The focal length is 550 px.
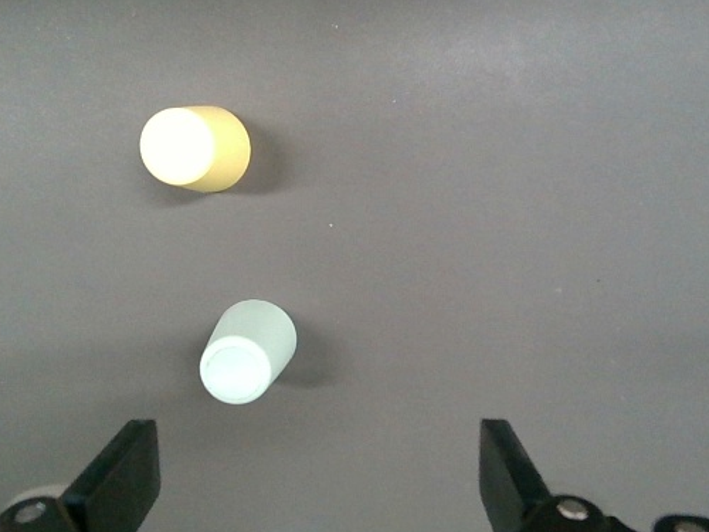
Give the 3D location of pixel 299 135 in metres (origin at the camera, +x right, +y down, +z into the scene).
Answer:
(-0.048, -0.115, 0.478)

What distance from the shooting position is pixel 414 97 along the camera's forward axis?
472 mm

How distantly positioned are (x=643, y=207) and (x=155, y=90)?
1.459 ft

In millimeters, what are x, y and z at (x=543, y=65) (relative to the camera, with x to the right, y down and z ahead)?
(163, -172, 467)

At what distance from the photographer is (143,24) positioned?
46.0 centimetres

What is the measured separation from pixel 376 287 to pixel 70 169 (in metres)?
0.296

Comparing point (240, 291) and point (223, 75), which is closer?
point (223, 75)

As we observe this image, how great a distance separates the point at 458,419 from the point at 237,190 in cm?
29.8

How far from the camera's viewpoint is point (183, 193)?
0.489m

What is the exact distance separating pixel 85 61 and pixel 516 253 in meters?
0.418

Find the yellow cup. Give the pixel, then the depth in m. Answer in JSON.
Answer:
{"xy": [194, 149], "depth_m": 0.401}

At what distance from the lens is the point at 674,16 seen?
1.508 feet

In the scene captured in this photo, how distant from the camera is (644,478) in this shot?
0.541 metres

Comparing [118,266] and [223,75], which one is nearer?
[223,75]

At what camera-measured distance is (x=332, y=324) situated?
51.2cm

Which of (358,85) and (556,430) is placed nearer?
(358,85)

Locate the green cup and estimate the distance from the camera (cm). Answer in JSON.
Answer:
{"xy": [247, 351], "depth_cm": 42.6}

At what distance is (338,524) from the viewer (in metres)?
0.551

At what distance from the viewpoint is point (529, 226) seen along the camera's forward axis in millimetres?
494
